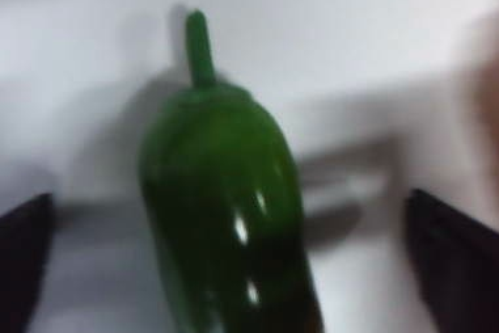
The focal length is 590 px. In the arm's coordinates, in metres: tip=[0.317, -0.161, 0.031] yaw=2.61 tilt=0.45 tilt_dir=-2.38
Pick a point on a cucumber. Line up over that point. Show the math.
Cucumber: pixel (233, 249)
Going straight down, the gripper lands at: (229, 213)
Offset right in the picture ≈ -0.002 m
Offset up in the picture ≈ -0.004 m
Picture right, in the arm's axes = (cos(yaw), sin(yaw)) = (cos(2.61), sin(2.61)) = (-0.862, 0.507)
Picture up, in the arm's axes = (-sin(yaw), cos(yaw)) = (-0.507, -0.862)
Move = offset right × picture right + offset up × picture up = -0.002 × (-0.862, 0.507) + (-0.004) × (-0.507, -0.862) = (0.004, 0.002) m
Target = tip + move = (0.317, -0.161) + (0.004, 0.002) = (0.321, -0.159) m
Length of the move = √(0.004² + 0.002²) = 0.004 m
Lined up before the move (within 0.02 m)? 0.004 < 0.02, so yes
